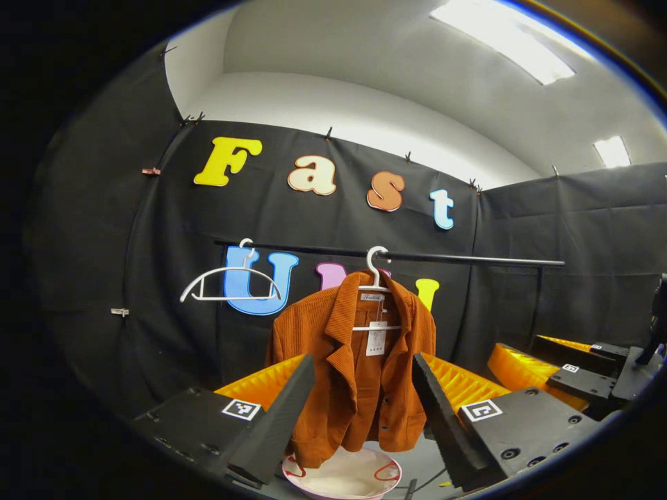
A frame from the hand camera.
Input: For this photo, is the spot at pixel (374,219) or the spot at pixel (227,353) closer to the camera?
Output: The spot at pixel (227,353)
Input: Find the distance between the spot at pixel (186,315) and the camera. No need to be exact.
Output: Approx. 79 cm
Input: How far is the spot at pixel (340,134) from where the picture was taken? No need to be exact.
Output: Approx. 111 cm
